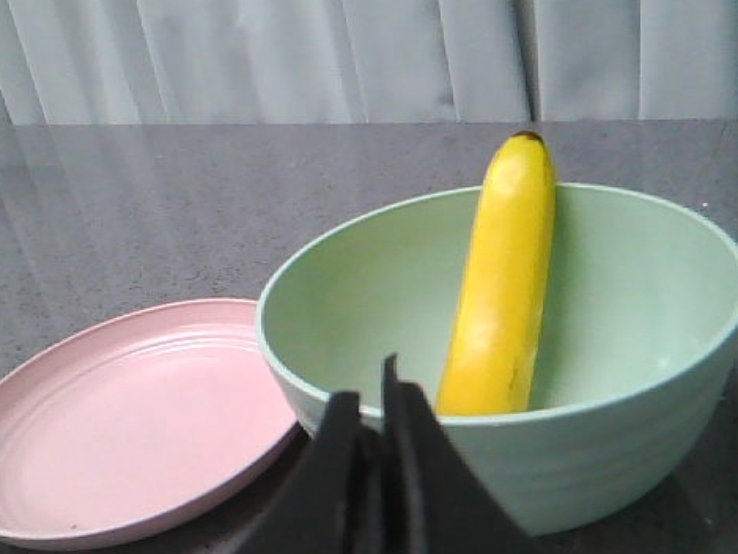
Depth comparison of the banana at (502, 287) and the bowl at (605, 427): the farther is the banana.
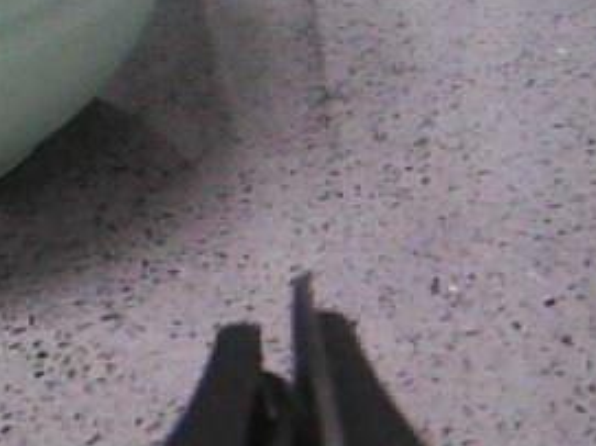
Depth comparison of the surface at (333, 414) and the surface at (370, 95): the farther is the surface at (370, 95).
